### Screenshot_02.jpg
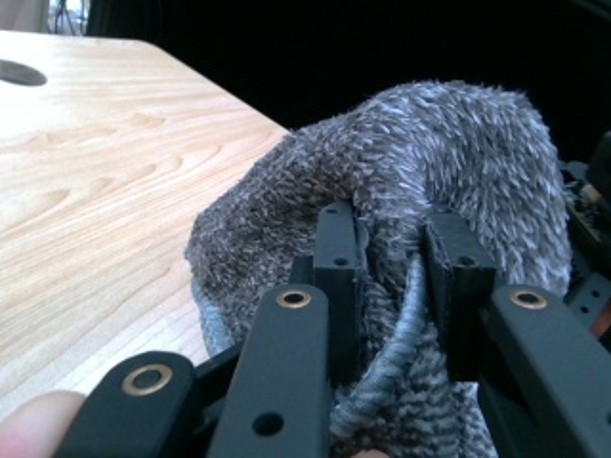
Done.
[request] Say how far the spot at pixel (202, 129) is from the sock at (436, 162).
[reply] About 40.2 centimetres
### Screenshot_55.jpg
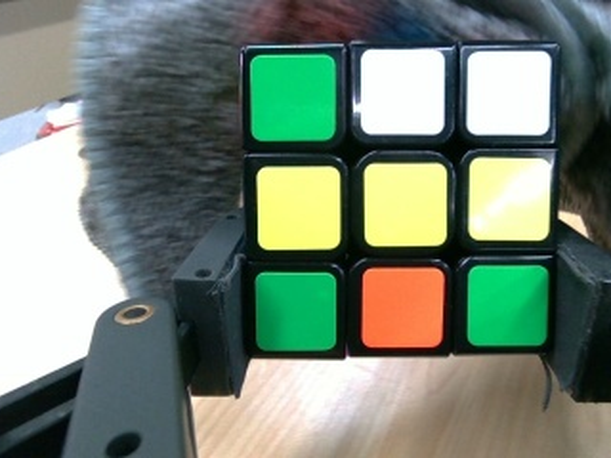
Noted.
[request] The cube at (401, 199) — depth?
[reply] About 8.2 centimetres
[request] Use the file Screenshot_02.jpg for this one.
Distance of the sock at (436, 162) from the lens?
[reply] About 10.9 centimetres
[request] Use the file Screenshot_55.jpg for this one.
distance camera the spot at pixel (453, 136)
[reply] About 8.1 centimetres
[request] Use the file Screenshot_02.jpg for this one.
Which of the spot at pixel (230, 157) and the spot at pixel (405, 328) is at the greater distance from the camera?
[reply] The spot at pixel (230, 157)
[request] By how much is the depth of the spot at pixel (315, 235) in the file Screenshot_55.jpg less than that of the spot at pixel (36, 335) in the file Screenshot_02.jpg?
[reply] 12.8 centimetres
